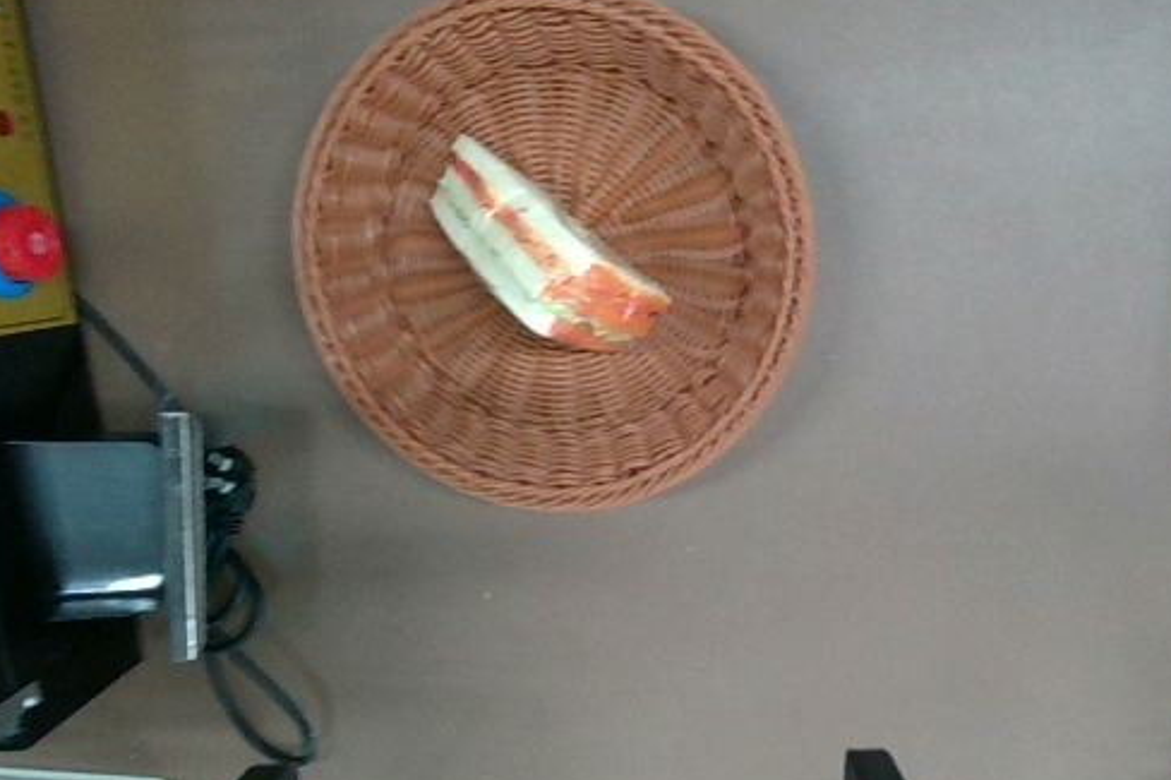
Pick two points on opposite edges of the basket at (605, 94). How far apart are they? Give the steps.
Real size: about 28.8 cm
Edge pixels: (296, 243), (812, 243)
Apparent size = 812 - 296 = 516 px
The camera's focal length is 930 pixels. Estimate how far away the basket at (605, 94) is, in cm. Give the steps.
Depth = focal length * real size / apparent size = 930 * 28.8 / 516 = 51.9 cm
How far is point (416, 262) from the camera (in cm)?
56.3
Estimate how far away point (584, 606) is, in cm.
63.1
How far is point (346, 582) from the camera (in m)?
0.626
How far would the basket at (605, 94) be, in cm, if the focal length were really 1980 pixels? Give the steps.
Depth = focal length * real size / apparent size = 1980 * 28.8 / 516 = 110.5 cm
